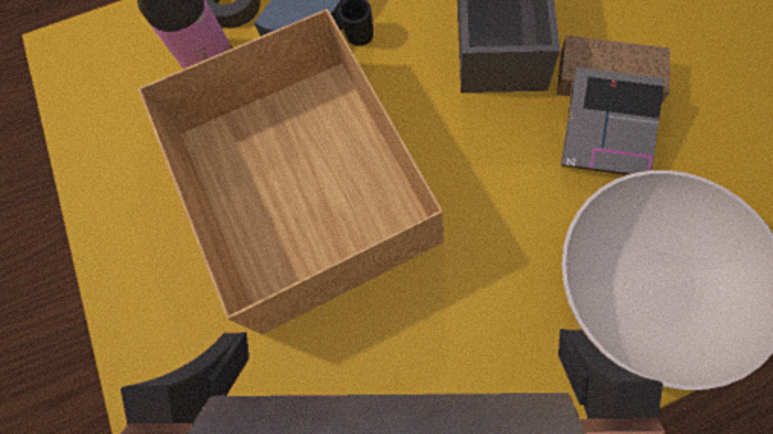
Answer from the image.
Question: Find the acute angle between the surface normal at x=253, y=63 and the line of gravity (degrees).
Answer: approximately 90°

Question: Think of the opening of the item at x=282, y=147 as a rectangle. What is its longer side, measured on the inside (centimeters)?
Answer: approximately 21.9 cm

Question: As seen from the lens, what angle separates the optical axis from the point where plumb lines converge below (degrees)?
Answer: approximately 21°

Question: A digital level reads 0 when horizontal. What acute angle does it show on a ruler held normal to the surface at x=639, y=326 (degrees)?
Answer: approximately 85°

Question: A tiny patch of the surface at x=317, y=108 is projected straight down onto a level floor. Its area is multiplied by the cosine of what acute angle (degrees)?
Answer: approximately 0°

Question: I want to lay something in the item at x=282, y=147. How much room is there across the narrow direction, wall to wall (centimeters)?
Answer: approximately 17.4 cm

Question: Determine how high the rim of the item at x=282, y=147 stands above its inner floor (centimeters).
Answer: approximately 7.7 cm

